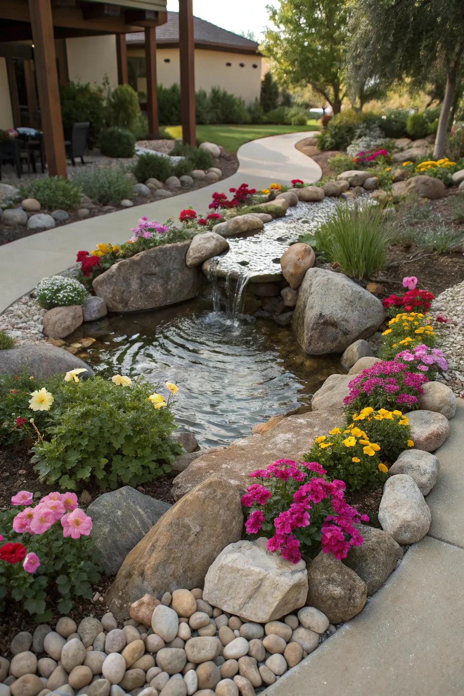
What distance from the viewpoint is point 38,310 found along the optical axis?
6.48 meters

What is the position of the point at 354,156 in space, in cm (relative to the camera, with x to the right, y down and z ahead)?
(324, -508, 1487)

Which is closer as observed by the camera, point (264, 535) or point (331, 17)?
point (264, 535)

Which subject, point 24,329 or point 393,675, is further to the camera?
point 24,329

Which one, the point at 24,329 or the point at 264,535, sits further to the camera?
the point at 24,329

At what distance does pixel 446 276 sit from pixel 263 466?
417cm

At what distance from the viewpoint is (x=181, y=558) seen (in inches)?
104

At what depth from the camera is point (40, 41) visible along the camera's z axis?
9820mm

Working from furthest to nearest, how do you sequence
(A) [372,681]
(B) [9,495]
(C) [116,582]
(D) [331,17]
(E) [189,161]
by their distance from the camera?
1. (D) [331,17]
2. (E) [189,161]
3. (B) [9,495]
4. (C) [116,582]
5. (A) [372,681]

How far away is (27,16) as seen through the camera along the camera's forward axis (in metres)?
11.7

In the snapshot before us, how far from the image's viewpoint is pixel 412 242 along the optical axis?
298 inches

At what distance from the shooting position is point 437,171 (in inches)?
434

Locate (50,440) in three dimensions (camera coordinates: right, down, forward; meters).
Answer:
(-1.16, 0.59, 3.58)

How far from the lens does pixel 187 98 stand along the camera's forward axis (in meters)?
14.0

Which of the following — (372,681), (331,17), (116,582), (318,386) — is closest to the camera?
(372,681)

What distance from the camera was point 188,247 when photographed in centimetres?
748

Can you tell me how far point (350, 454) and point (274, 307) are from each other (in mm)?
3964

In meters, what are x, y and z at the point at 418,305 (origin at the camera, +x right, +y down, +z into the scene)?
(1.85, -0.42, 5.57)

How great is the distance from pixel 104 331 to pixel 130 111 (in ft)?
35.7

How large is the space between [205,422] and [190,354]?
1384mm

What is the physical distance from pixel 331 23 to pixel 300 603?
19.4 m

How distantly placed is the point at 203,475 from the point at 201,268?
4443mm

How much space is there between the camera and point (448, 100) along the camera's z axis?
476 inches
